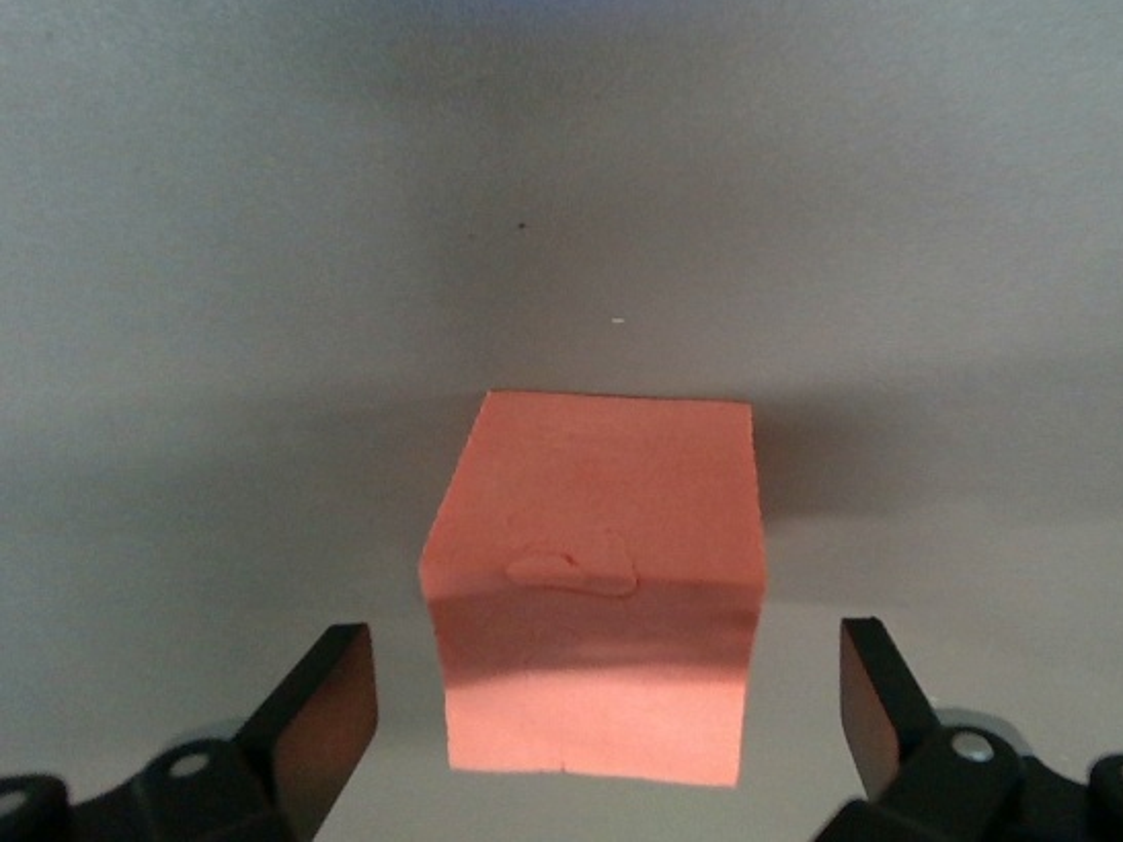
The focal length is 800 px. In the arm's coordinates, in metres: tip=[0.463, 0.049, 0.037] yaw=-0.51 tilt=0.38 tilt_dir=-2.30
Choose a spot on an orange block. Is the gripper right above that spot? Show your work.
Orange block: pixel (598, 576)
Spot straight below the gripper: (609, 641)
Error right in the image ≈ 0.001 m
Error up in the image ≈ 0.028 m
Image right, in the arm's axes = (cos(yaw), sin(yaw)) = (cos(-0.51), sin(-0.51)) = (0.873, -0.488)
Image up, in the arm's axes = (-sin(yaw), cos(yaw)) = (0.488, 0.873)
Move = error right · image right + error up · image up = 0.001 · (0.873, -0.488) + 0.028 · (0.488, 0.873) = (0.015, 0.024) m
Target = tip + move = (0.463, 0.049) + (0.015, 0.024) = (0.478, 0.073) m
Distance to move = √(0.015² + 0.024²) = 0.028 m
Lined up (within 0.02 m)? 0.028 ≥ 0.02, so no
